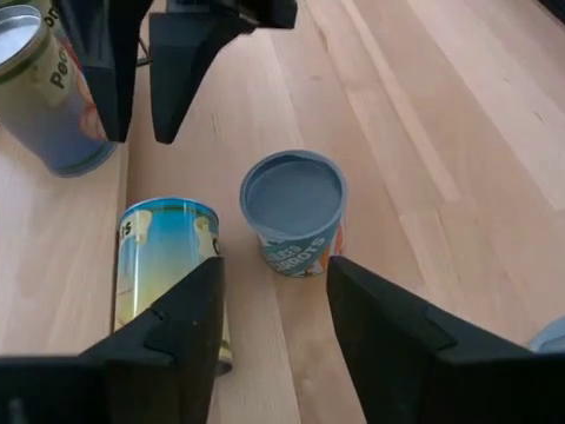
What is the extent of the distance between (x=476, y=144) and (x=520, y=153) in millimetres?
30

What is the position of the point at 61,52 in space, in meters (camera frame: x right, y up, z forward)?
(-0.143, 0.104, 0.232)

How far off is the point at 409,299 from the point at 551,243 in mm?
227

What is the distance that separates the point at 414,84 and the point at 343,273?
29.6 centimetres

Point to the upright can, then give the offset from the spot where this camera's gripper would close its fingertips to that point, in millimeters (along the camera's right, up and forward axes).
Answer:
(291, 212), offset (4, 18, 122)

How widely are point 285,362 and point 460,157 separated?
197mm

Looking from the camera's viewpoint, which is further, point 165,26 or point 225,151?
point 225,151

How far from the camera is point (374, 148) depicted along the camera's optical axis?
0.312 m

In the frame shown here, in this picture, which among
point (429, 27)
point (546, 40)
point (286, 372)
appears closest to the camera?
point (286, 372)

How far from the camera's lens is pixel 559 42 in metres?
0.342

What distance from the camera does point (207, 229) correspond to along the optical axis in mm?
237

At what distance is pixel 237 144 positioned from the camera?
33.6 centimetres

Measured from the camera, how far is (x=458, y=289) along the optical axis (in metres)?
0.247

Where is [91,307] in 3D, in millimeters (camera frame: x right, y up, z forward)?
(-117, -58, 221)

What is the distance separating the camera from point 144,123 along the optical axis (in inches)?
14.52

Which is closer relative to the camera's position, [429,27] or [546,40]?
[546,40]

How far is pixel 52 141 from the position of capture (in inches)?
9.90

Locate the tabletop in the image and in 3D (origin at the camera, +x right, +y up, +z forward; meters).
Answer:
(483,106), at (0.160, 0.085, 0.319)

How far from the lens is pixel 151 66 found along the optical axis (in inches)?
8.07
